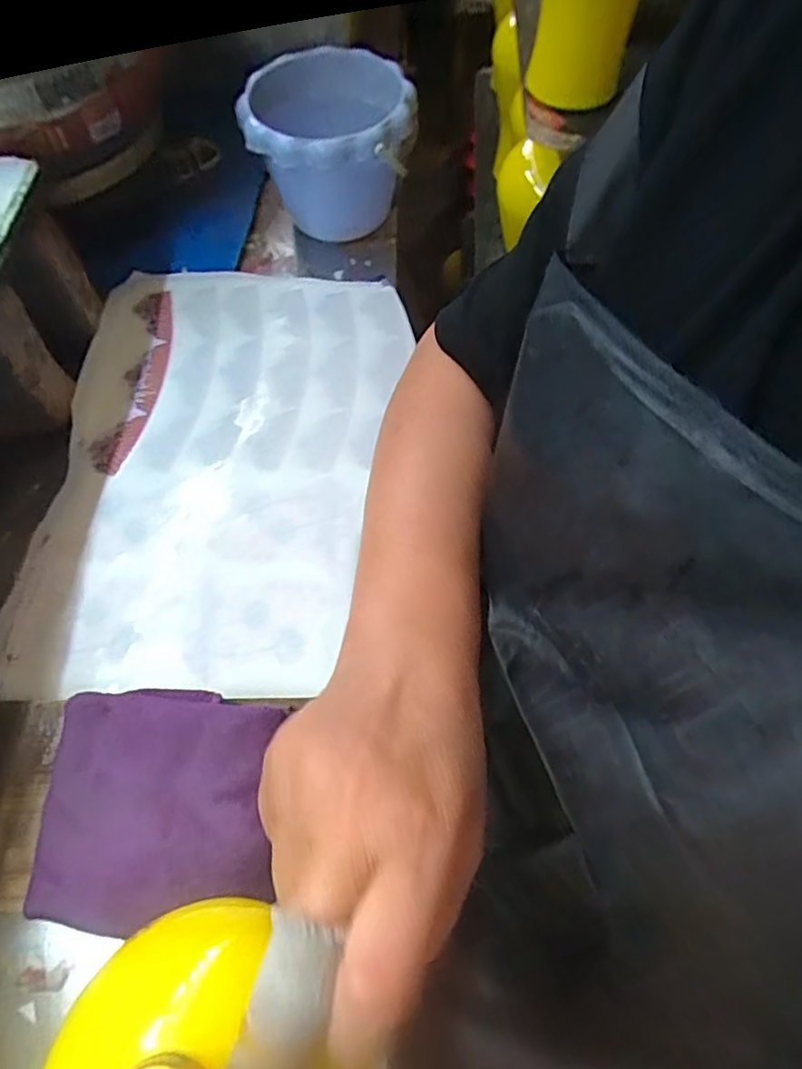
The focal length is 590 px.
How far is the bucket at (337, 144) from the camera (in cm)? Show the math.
Edges: (326, 46), (326, 242)
Real size ≈ 18.8 cm
Size in pixels = 242 - 46 = 196 px
Depth = focal length · real size / size in pixels = 590 · 18.8 / 196 = 56.6 cm
